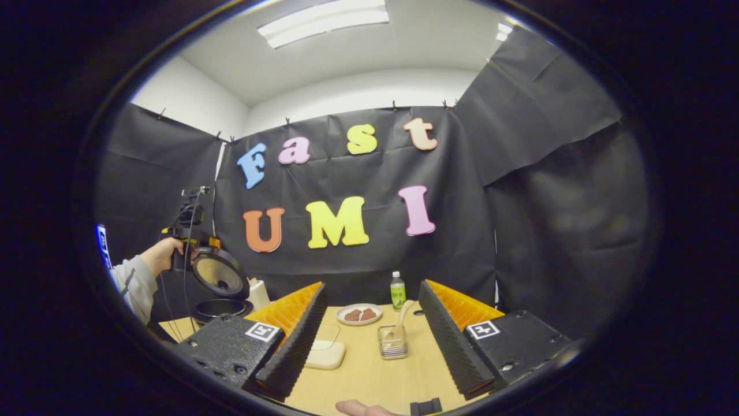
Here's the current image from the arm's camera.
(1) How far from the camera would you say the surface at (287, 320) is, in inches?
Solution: Roughly 3.3 inches from the viewpoint.
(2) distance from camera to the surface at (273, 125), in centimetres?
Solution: It's 115.3 centimetres away.
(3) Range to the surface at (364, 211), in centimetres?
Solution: It's about 100.6 centimetres away.
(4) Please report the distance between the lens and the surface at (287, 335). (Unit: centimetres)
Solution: The surface at (287, 335) sits about 7.1 centimetres away.
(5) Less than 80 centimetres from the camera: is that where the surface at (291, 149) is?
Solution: nope
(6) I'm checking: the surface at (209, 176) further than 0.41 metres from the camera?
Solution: yep
